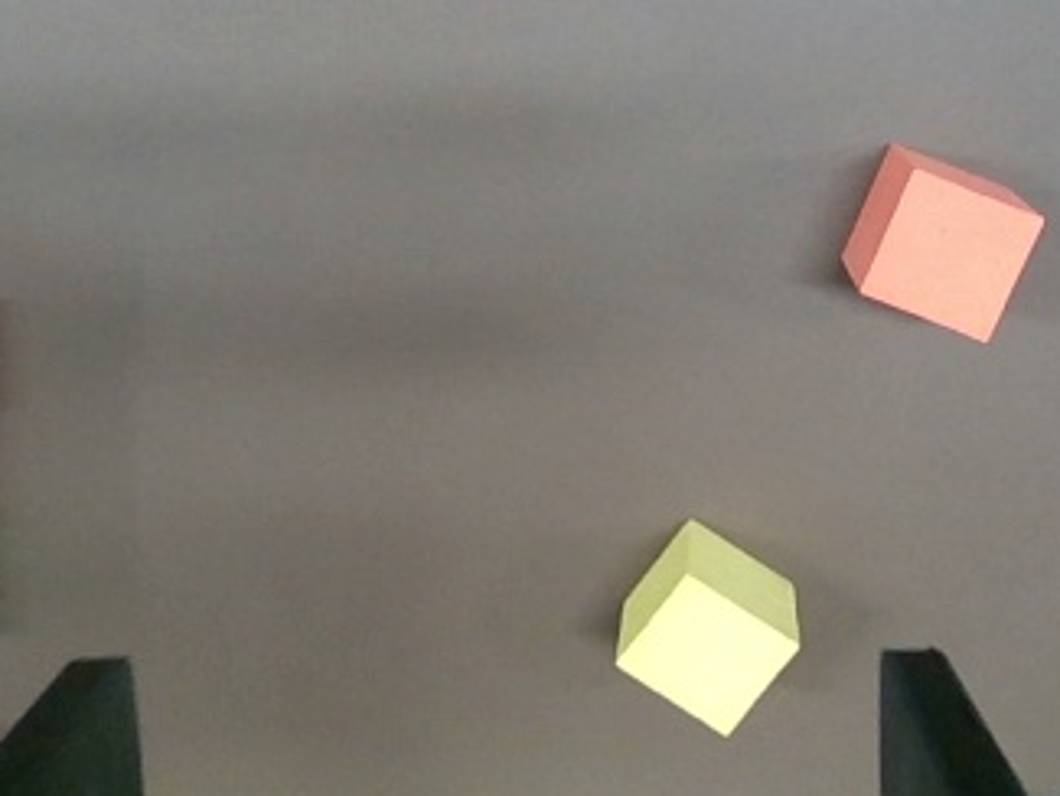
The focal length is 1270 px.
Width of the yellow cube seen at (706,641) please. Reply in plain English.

3.0 inches or so.

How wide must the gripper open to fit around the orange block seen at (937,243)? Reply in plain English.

Something like 2.9 inches.

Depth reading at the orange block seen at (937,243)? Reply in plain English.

Approximately 20.7 inches.

